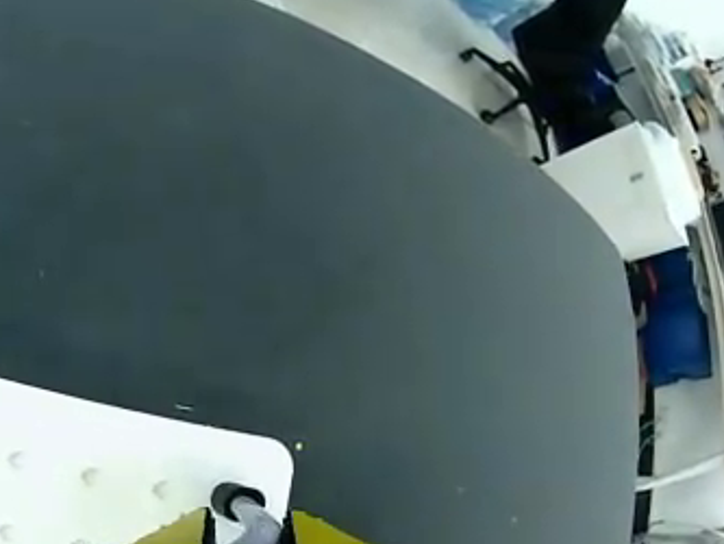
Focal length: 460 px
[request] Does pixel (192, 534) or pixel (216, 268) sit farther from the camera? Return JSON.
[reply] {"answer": "pixel (216, 268)"}
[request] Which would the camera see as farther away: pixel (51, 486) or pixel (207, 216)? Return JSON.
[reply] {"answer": "pixel (207, 216)"}
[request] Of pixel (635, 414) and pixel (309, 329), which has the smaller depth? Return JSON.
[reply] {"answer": "pixel (309, 329)"}
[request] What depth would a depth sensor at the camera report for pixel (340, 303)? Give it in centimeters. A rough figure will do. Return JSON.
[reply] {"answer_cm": 17}
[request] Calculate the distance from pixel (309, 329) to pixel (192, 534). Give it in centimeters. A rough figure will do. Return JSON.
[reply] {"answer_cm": 9}
